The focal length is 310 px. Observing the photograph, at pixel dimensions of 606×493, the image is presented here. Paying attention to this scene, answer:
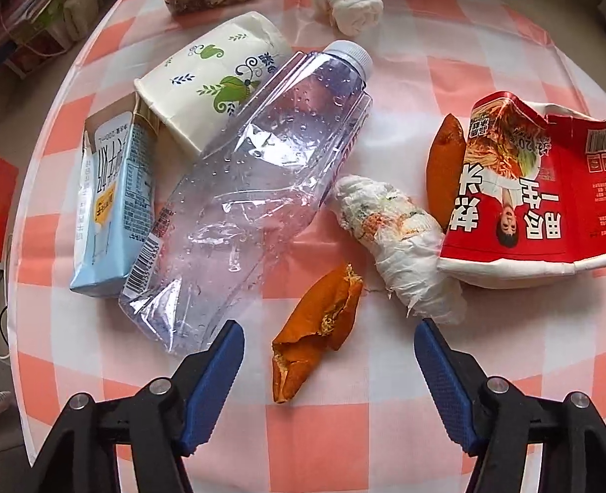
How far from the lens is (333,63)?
0.136 metres

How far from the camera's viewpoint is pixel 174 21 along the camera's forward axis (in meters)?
0.213

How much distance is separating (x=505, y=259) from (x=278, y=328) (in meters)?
0.112

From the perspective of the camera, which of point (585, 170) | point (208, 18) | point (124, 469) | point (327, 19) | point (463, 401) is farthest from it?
point (208, 18)

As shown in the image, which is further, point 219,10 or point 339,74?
point 219,10

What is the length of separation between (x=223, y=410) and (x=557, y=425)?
6.02 inches

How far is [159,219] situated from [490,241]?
14.1 centimetres

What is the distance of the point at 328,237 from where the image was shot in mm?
159

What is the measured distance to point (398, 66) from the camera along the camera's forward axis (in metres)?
0.179

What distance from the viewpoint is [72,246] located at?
0.570 feet

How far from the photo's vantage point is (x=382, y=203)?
13.3 cm

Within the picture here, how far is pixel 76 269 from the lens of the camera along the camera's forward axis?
139 mm

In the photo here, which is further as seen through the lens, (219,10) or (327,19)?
(219,10)

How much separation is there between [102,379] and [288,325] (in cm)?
13.6

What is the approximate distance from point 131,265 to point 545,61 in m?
0.354

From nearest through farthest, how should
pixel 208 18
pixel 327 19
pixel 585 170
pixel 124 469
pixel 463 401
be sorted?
pixel 463 401 → pixel 585 170 → pixel 124 469 → pixel 327 19 → pixel 208 18

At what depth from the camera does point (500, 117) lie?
10.3 centimetres

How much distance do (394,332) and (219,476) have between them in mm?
133

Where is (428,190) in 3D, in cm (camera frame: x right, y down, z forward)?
(6.6, -3.0, 15.0)

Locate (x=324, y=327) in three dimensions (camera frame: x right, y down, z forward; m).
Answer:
(0.009, 0.036, 0.132)

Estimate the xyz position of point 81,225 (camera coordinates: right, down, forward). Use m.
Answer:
(-0.133, -0.013, 0.148)

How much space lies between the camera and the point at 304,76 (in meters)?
0.132

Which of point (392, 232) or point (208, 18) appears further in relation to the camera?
point (208, 18)
